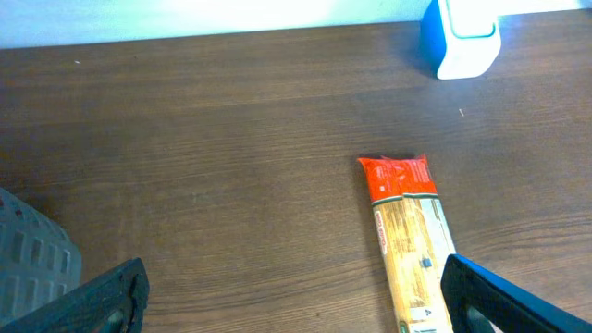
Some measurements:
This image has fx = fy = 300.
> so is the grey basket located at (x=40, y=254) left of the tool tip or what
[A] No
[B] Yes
[B] Yes
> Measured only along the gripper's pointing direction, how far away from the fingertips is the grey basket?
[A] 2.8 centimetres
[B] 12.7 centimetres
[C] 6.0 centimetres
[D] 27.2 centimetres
[B] 12.7 centimetres
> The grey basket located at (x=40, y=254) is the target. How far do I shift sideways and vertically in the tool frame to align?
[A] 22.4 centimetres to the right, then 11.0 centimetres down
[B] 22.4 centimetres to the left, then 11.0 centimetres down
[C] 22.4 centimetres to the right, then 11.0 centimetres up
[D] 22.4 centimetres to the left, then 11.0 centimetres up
[B] 22.4 centimetres to the left, then 11.0 centimetres down
